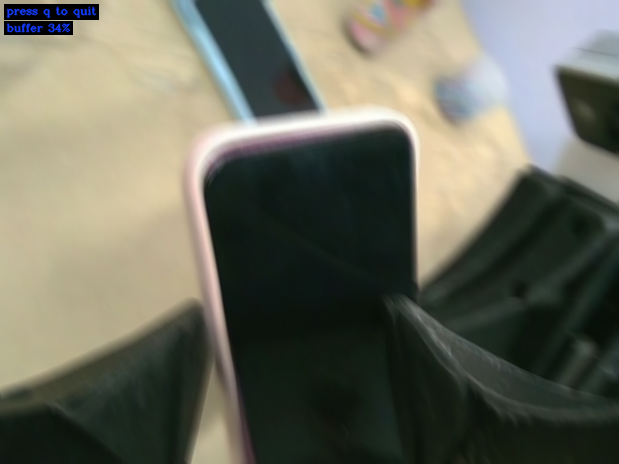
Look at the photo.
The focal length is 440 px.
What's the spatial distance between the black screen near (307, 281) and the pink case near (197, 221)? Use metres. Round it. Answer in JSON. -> {"result_m": 0.04}
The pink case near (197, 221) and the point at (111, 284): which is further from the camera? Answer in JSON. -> {"result": "point at (111, 284)"}
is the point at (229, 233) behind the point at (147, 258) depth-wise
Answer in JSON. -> {"result": false}
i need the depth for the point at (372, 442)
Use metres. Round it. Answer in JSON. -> {"result_m": 0.16}
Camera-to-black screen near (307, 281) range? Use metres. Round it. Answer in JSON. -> {"result_m": 0.13}
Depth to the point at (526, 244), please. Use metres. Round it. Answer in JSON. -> {"result_m": 0.18}
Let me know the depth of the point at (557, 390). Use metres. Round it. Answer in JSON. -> {"result_m": 0.07}
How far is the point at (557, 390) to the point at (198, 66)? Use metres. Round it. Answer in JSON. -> {"result_m": 0.27}
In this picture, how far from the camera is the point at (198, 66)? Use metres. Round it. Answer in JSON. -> {"result_m": 0.28}
